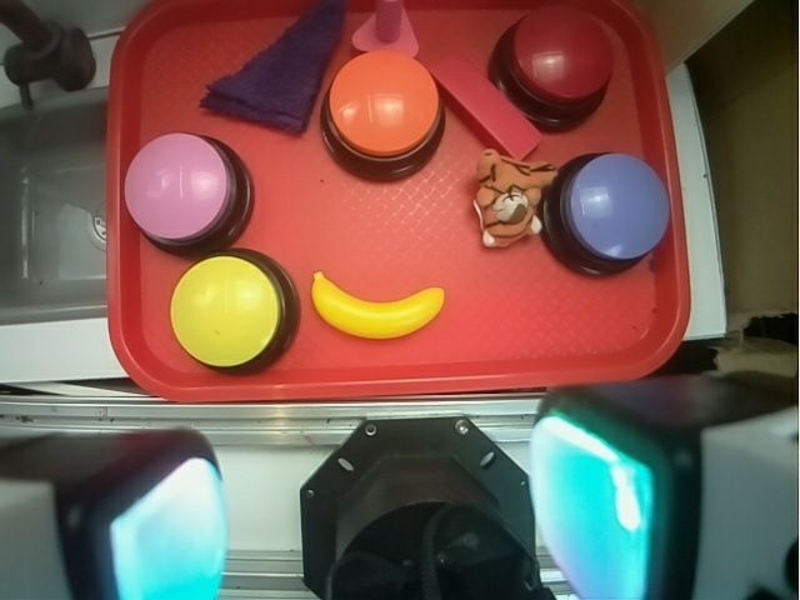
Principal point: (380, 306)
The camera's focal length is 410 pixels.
Input: With the camera at the origin and axes x right, y down, z forward, what are the coordinates of the small toy tiger in centimetres?
Output: (8.2, -6.9, 26.2)
Input: Where is the pink bolt located with respect to the camera? Answer as x, y, z in centimetres, with axes x right, y down, z forward.
Output: (0.6, -18.9, 27.2)
Input: Output the position of the toy banana relative to the camera: x, y, z in centimetres, axes x right, y down, z forward.
Output: (-0.1, 0.1, 27.5)
